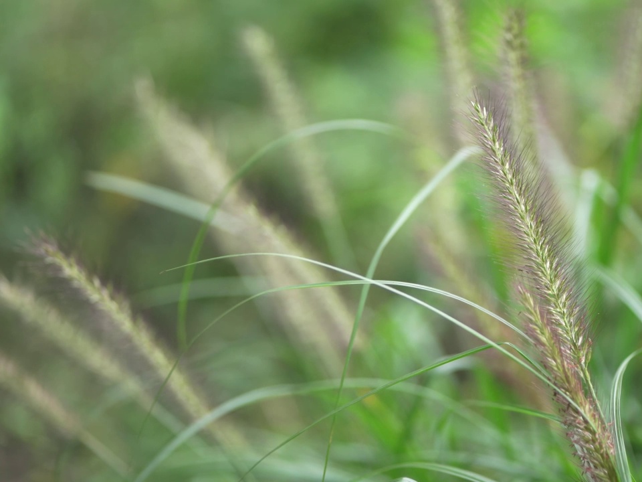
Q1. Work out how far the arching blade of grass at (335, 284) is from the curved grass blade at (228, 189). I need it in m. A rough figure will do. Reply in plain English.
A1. Around 0.12 m.

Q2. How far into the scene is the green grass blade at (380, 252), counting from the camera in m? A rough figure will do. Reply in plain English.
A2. That's 0.25 m.

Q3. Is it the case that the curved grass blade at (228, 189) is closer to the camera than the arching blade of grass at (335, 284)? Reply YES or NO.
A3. NO.

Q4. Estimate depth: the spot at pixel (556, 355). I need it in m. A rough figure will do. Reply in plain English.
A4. Somewhere near 0.20 m.

